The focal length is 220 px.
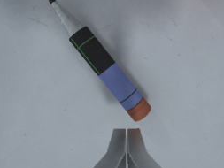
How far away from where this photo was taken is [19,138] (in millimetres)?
185

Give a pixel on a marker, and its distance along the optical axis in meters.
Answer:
(102, 64), 0.150 meters

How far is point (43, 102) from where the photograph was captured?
0.581 feet

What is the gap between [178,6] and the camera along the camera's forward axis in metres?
0.151

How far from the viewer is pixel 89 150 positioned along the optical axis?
0.182 m

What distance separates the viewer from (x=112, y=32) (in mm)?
160

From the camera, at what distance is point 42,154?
186mm
